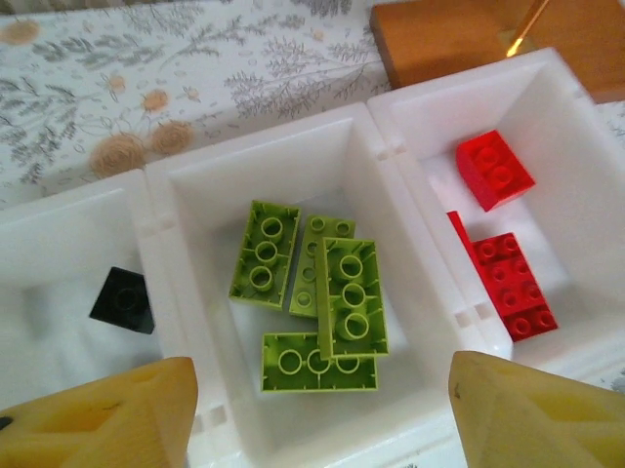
Depth reading at the white tray at <386, 146>?
[1] 0.197 meters
[2] 0.110 meters
Answer: [1] 0.197 meters
Checking: how far is point <559, 83> from my camera right now?
[1] 0.398 meters
[2] 0.119 meters
[3] 0.065 meters
[4] 0.217 meters
Answer: [4] 0.217 meters
What's the range from the camera to the single black brick at <123, 299>?
[1] 0.152 meters
[2] 0.222 meters
[3] 0.324 meters
[4] 0.474 meters
Answer: [2] 0.222 meters
distance camera point <271, 354>
[1] 0.217 meters
[2] 0.151 meters
Answer: [1] 0.217 meters
which of point <573, 83> and point <70, 432> does the camera see from farther away
[1] point <573, 83>
[2] point <70, 432>
Answer: [1] point <573, 83>
